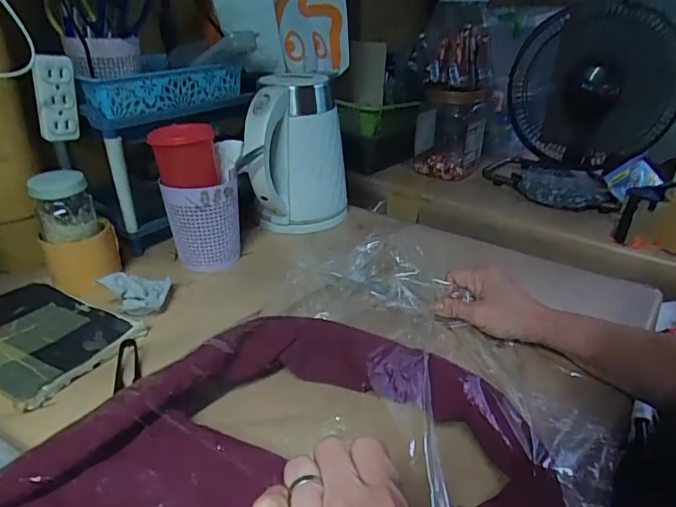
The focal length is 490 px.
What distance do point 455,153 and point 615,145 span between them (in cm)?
29.2

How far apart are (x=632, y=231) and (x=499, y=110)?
43.8 centimetres

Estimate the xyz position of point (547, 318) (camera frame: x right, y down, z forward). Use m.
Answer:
(0.212, 0.066, 0.490)

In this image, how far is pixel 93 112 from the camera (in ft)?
2.04

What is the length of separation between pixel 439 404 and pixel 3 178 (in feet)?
1.90

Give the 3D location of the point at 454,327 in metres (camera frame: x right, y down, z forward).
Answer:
(0.129, 0.082, 0.537)

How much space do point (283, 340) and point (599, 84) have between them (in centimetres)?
73.1

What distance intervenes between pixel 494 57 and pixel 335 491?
0.95 meters

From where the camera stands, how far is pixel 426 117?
3.401ft

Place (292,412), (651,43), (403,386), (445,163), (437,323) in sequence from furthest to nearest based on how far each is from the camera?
(445,163) > (651,43) > (437,323) > (292,412) > (403,386)

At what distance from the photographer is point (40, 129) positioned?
24.36 inches

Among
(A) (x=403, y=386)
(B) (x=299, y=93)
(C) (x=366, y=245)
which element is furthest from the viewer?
(B) (x=299, y=93)

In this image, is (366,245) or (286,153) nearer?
(366,245)

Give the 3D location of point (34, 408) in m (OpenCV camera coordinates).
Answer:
(-0.269, 0.138, 0.438)

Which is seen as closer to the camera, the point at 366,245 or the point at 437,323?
the point at 437,323

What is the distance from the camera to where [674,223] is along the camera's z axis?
726mm

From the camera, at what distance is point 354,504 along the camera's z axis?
0.24m

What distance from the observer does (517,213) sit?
0.89 m

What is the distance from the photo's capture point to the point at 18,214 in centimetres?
63.2

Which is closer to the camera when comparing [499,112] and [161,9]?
[161,9]

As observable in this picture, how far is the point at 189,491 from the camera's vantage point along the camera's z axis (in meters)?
0.32

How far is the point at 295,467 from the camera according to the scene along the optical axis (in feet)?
0.86

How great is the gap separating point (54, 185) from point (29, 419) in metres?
0.27
